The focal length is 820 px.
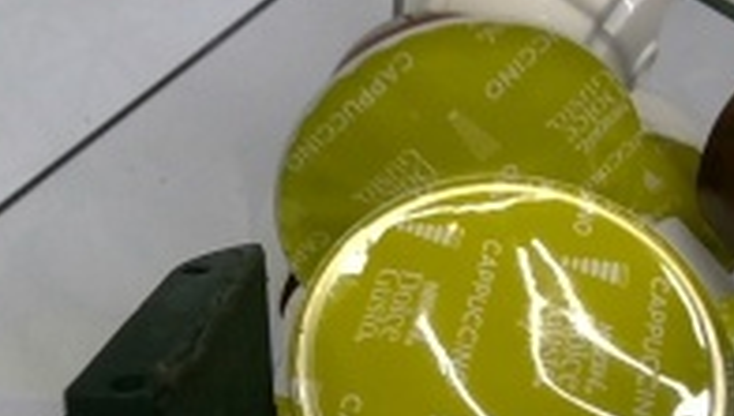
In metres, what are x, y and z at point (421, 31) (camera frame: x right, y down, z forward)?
(0.007, -0.021, 0.102)

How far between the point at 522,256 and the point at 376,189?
2.7cm

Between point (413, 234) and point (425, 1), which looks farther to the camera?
point (425, 1)

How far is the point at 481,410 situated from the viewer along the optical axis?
0.083 metres

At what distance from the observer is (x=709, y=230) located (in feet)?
0.451

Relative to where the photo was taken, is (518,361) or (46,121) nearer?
(518,361)

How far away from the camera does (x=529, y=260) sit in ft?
0.297

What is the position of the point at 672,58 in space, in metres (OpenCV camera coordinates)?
(0.095, -0.046, 0.249)

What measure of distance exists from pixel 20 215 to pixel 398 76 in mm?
138

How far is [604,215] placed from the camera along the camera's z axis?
0.092 metres

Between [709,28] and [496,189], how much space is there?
0.194m

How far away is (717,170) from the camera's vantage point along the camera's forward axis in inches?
5.20

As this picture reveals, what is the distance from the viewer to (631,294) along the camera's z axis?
0.088 m

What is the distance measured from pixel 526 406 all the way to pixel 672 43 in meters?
0.201

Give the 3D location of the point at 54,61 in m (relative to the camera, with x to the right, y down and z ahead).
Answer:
(-0.088, -0.041, 0.245)

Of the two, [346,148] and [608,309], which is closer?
[608,309]

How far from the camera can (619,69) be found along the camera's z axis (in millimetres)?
136

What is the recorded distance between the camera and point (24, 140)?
0.229 m

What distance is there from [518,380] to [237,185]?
14.4cm

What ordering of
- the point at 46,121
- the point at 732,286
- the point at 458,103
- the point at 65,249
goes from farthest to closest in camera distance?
the point at 46,121 → the point at 65,249 → the point at 732,286 → the point at 458,103

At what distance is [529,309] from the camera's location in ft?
0.288

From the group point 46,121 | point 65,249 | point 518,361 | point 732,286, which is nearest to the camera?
point 518,361
